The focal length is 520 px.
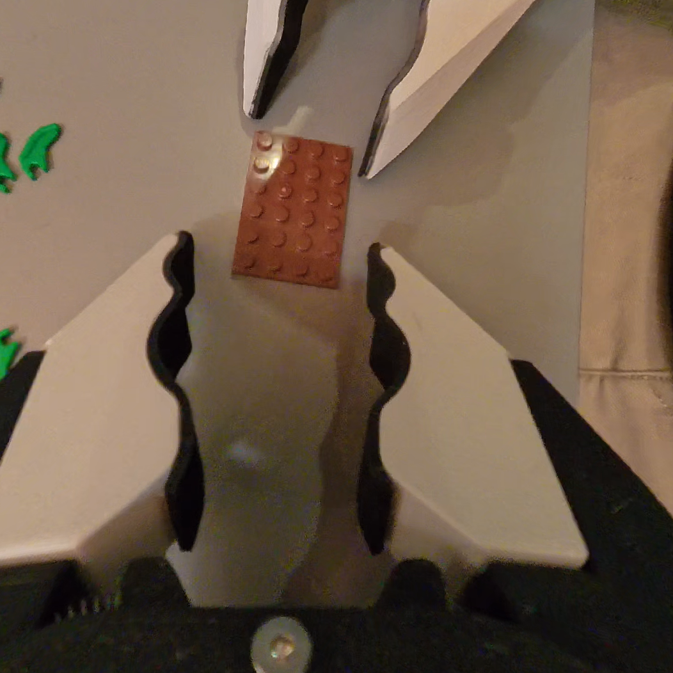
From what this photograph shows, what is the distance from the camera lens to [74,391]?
0.270 feet

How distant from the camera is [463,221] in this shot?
0.564 ft

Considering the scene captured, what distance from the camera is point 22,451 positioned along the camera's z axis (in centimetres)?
7.2

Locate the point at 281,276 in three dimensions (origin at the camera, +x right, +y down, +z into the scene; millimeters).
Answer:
(-17, -19, 153)

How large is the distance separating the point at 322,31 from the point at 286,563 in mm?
172

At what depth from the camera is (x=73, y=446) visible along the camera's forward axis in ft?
0.24

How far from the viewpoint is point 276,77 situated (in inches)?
5.99

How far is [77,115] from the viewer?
0.496 feet

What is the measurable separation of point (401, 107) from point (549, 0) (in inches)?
4.17

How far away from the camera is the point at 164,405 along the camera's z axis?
0.267 ft

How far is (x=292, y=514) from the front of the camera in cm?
14.5

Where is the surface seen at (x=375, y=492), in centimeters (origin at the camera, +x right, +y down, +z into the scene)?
(0.5, 2.3, 8.0)

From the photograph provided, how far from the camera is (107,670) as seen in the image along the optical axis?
0.162 feet

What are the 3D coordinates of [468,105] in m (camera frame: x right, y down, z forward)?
(0.046, -0.082, 0.180)
